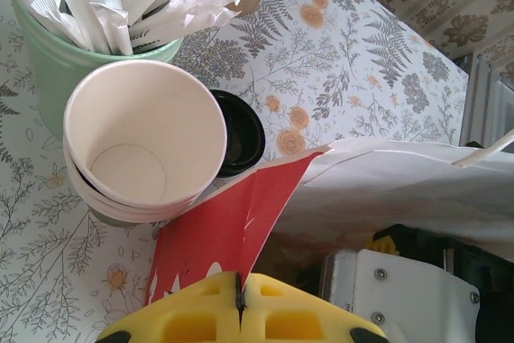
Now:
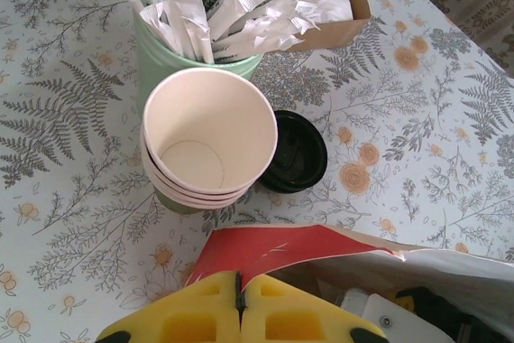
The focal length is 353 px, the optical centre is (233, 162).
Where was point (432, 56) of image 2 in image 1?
[333, 10]
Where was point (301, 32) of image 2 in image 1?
[235, 3]
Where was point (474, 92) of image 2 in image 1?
[375, 39]
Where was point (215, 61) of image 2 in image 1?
[134, 51]
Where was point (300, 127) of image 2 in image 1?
[229, 104]
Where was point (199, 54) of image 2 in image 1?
[114, 46]
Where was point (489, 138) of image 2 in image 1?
[395, 80]
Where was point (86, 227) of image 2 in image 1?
[15, 274]
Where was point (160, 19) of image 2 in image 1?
[59, 9]
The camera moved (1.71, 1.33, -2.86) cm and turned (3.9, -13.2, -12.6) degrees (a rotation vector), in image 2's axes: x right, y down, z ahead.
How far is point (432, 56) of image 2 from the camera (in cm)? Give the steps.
Match in image 1: (333, 10)
Lens distortion: small
Without the rotation = (333, 10) rotated by (-3.9, 13.2, 12.6) degrees = (456, 59)
Parallax in x = 456 - 432 = 24 px
Pixels from centre = 456 - 233 = 223 px
Depth = (focal length * move right - pixels from centre * move ahead) / parallax = (353 * 1.71 - 223 * (-2.86)) / 24 = (603.63 - (-637.78)) / 24 = 1241.41 / 24 = 51.7 cm
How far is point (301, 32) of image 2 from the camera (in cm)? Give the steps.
Match in image 1: (235, 3)
Lens distortion: small
Without the rotation = (235, 3) rotated by (-3.9, 13.2, 12.6) degrees = (349, 39)
Parallax in x = 349 - 301 = 48 px
Pixels from centre = 349 - 233 = 116 px
Depth = (focal length * move right - pixels from centre * move ahead) / parallax = (353 * 1.71 - 116 * (-2.86)) / 48 = (603.63 - (-331.76)) / 48 = 935.39 / 48 = 19.5 cm
